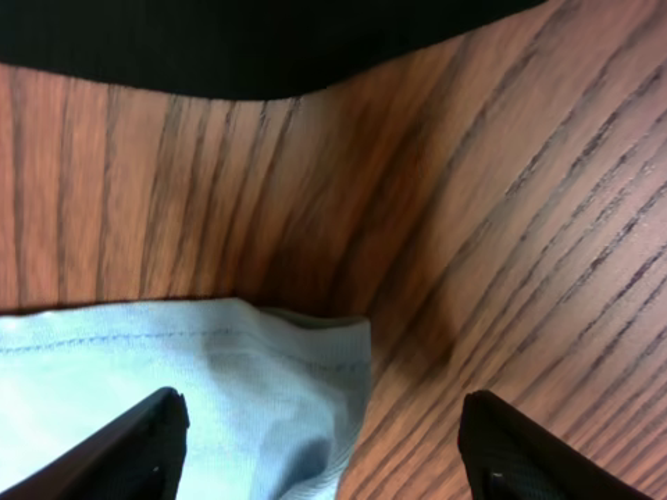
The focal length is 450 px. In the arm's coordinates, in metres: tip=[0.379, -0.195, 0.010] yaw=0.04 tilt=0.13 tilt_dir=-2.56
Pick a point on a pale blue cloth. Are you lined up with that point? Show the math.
Pale blue cloth: pixel (22, 381)
Going straight down, the gripper lands at: (328, 369)
Gap right in the image: about -0.085 m
Gap up in the image: about -0.015 m
Image right, in the arm's axes = (cos(yaw), sin(yaw)) = (cos(0.04), sin(0.04)) = (0.999, 0.040)
Image up, in the arm's axes = (-sin(yaw), cos(yaw)) = (-0.040, 0.999)
Move = gap right * image right + gap up * image up = -0.085 * (0.999, 0.040) + (-0.015) * (-0.040, 0.999) = (-0.084, -0.018) m
Goal = tip + move = (0.379, -0.195) + (-0.084, -0.018) = (0.295, -0.213) m
Distance to move = sqrt((-0.084)^2 + (-0.018)^2) = 0.086 m
Lined up (within 0.02 m)? 0.086 >= 0.02, so no
